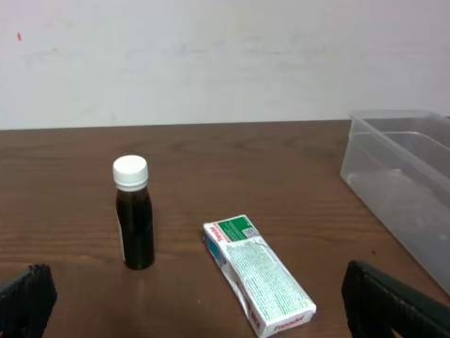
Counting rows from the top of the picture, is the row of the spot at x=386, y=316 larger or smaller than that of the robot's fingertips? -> Larger
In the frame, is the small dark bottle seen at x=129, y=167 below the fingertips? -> No
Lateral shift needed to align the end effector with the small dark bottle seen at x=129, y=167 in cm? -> 5.2 centimetres to the left
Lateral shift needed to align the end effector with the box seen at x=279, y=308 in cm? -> 7.1 centimetres to the right
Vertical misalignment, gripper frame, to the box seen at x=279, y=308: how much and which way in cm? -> 13.3 centimetres down
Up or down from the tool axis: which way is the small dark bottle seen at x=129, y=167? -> Down
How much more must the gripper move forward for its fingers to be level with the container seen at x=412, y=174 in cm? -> Approx. 21.0 centimetres
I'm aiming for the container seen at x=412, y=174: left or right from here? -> Right
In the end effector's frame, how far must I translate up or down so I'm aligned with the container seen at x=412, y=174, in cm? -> 7.1 centimetres down
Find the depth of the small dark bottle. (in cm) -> Approx. 25.8 centimetres
